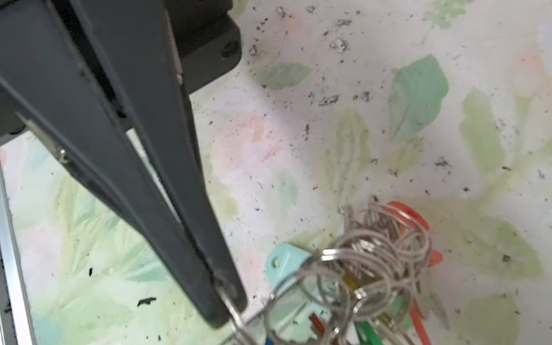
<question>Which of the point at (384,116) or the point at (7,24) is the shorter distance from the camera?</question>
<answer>The point at (7,24)</answer>
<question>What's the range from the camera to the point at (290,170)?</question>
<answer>~27.8 cm</answer>
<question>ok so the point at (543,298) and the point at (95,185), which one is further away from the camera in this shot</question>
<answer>The point at (543,298)</answer>
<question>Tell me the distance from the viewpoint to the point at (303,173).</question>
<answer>~27.6 cm</answer>
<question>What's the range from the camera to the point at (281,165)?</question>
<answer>~28.0 cm</answer>
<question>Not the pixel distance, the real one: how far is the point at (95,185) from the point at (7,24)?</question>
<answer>~4.0 cm</answer>
